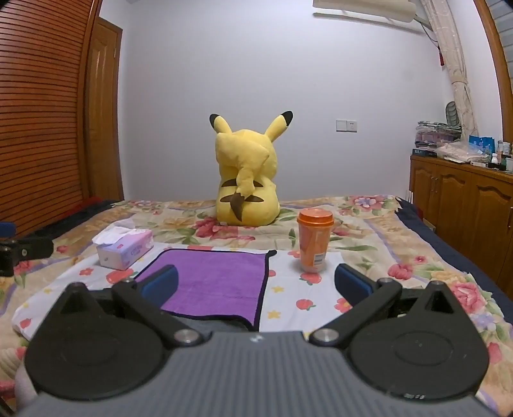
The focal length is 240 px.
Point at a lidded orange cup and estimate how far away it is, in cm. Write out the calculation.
Pixel: (314, 244)
Edge pixels: (299, 240), (329, 240)
Apparent span = 329 − 299 = 30 px
True span ≈ 6.6 cm
Depth = focal length × true span / apparent span = 240 × 6.6 / 30 = 52.8 cm
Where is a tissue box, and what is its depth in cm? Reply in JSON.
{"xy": [127, 252], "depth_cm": 51.8}
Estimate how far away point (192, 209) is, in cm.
108.3
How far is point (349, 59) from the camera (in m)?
1.511
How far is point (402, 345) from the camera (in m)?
0.046
